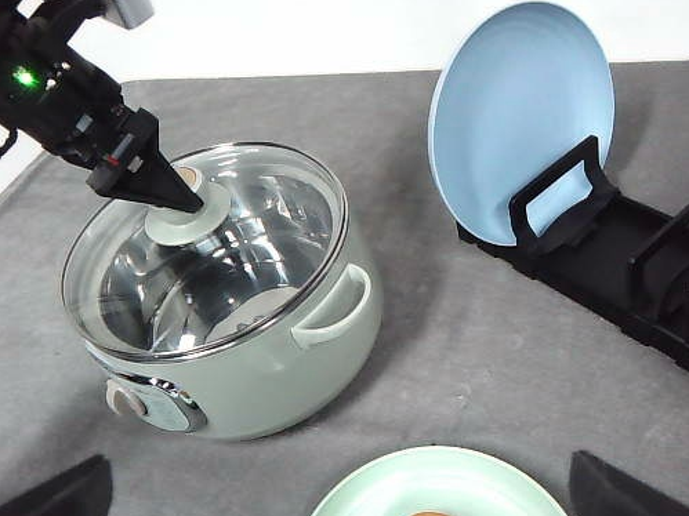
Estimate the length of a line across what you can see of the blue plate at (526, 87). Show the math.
Physical size ~ 18.8 cm
Edges: (439, 188), (596, 43)
Size in pixels = sqrt((596 - 439)**2 + (188 - 43)**2) = 214 px
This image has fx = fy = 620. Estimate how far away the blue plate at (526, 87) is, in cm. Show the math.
Distance = focal length * physical size / size in pixels = 620 * 18.8 / 214 = 54.5 cm
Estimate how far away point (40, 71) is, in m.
0.382
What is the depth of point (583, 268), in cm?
54.6
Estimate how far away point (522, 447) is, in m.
0.470
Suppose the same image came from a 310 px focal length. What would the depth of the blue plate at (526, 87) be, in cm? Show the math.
Distance = focal length * physical size / size in pixels = 310 * 18.8 / 214 = 27.2 cm
